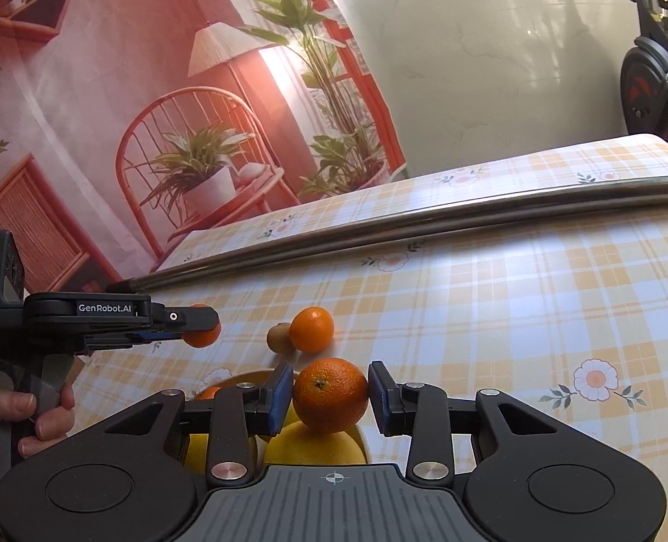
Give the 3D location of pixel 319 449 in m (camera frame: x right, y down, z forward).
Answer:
(-0.007, 0.085, 0.149)

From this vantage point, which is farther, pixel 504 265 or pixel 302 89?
pixel 302 89

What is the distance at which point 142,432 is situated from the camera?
0.230 feet

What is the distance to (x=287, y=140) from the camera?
0.94 m

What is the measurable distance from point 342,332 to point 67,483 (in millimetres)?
253

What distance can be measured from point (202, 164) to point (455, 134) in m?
0.97

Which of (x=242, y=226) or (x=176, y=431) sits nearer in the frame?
(x=176, y=431)

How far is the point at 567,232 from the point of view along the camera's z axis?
0.831 feet

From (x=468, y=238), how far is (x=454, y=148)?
1.13 m

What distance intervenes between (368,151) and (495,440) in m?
1.15

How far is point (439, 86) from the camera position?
3.723ft

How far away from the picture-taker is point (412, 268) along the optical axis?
1.023ft

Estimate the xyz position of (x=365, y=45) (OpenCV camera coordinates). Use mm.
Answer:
(112, -815, 1041)

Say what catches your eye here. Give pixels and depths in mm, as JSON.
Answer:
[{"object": "kiwi", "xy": [279, 337], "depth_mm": 285}]

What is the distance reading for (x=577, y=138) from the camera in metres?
1.06

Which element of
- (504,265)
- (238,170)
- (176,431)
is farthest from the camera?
(238,170)

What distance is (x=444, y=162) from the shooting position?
1326mm

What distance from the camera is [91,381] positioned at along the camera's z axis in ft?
1.34
